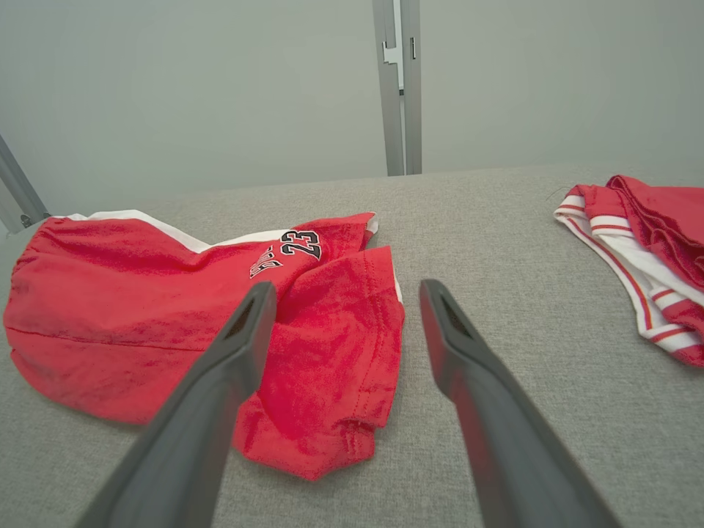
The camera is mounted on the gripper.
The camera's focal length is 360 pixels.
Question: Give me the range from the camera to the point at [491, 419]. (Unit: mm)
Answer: 68

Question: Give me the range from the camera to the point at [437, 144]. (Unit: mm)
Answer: 745

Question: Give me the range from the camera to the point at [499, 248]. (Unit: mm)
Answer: 302

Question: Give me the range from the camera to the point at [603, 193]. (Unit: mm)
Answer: 303

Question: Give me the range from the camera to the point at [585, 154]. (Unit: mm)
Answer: 710

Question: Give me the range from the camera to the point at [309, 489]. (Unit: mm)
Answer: 179

